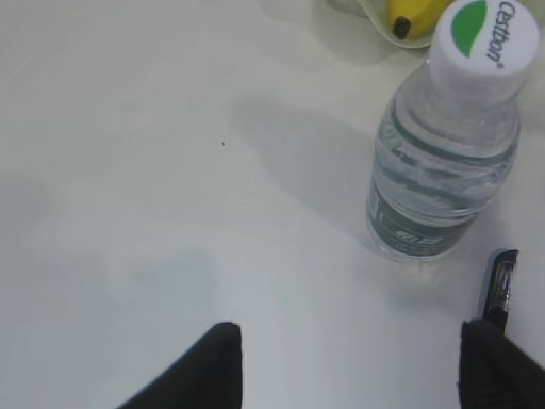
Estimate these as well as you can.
With the least rotation, the arm should get the yellow banana off the edge of the image. Should the camera yaw right or left?
A: right
B: left
-> B
Sweeping upward from the bottom border of the picture, would the yellow banana be reached before the bottle at (450,126)?
A: yes
B: no
-> B
Were the yellow banana dragged directly toward the gripper, would it drift right or left in this view?
A: left
B: right
-> A
If the yellow banana and the bottle at (450,126) swapped places, would the yellow banana look smaller to the camera afterward?
A: yes
B: no
-> B
